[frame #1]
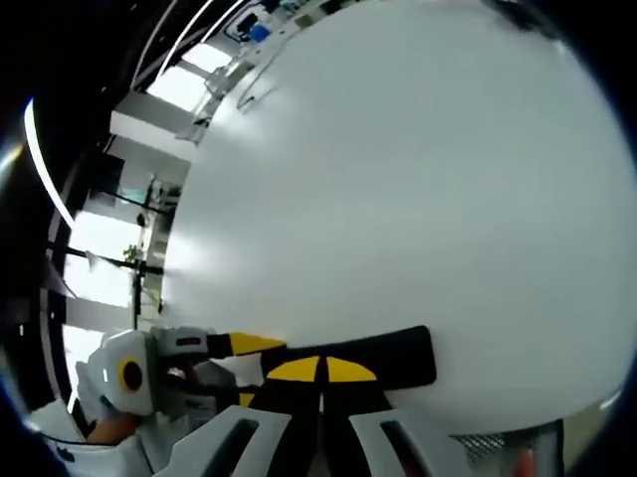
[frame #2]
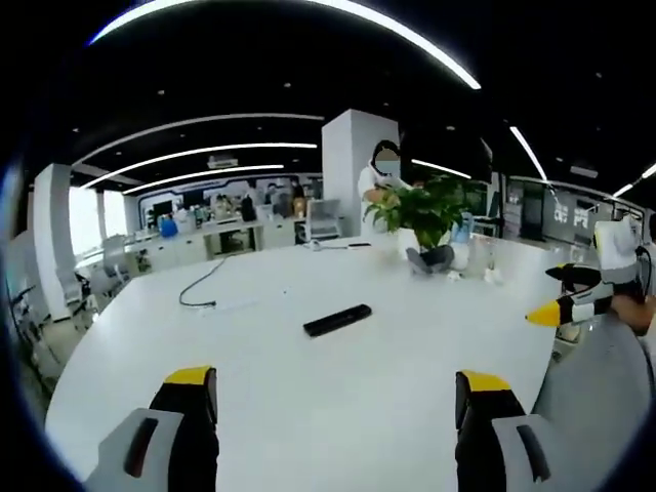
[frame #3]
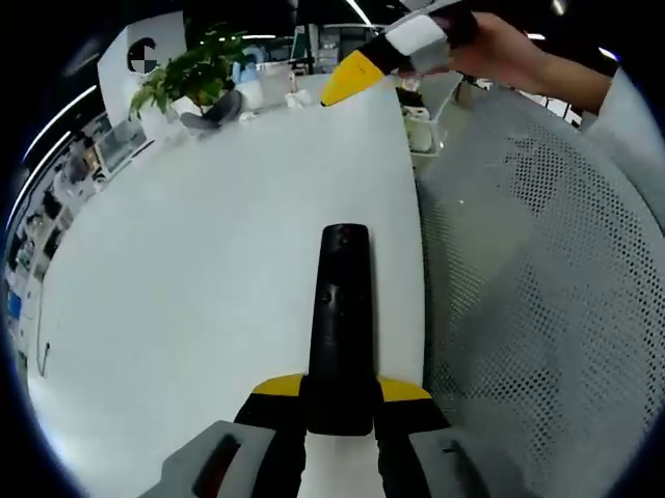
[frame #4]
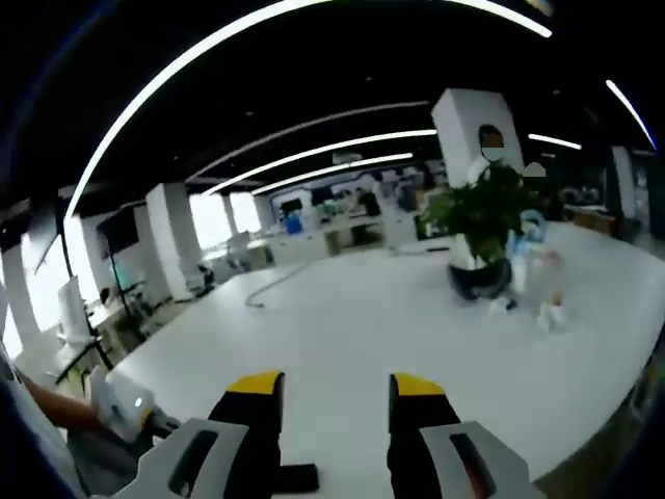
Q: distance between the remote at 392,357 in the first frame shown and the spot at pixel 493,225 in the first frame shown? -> 10.2 centimeters
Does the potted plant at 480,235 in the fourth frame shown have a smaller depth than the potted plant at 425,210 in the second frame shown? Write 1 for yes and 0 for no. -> 1
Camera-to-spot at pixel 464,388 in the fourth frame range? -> 24.3 centimeters
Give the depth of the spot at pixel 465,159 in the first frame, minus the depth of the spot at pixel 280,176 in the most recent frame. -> -525.2 centimeters
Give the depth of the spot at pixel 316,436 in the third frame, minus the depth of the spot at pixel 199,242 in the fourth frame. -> -446.4 centimeters
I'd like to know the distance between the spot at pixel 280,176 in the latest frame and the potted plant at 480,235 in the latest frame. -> 574.7 centimeters
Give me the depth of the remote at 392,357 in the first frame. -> 10.8 centimeters
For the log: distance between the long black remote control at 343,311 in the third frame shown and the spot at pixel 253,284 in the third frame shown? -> 8.3 centimeters
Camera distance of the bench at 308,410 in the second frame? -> 22.3 centimeters
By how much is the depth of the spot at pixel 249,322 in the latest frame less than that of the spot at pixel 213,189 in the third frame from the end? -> 404.5 centimeters
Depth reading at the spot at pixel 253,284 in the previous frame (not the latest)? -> 16.1 centimeters
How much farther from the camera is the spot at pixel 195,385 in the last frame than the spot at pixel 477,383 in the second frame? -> 28.3 centimeters
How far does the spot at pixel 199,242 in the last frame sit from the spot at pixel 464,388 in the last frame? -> 557.3 centimeters
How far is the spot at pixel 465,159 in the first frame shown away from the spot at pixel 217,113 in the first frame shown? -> 106.6 centimeters
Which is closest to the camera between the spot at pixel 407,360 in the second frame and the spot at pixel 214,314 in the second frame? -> the spot at pixel 407,360 in the second frame
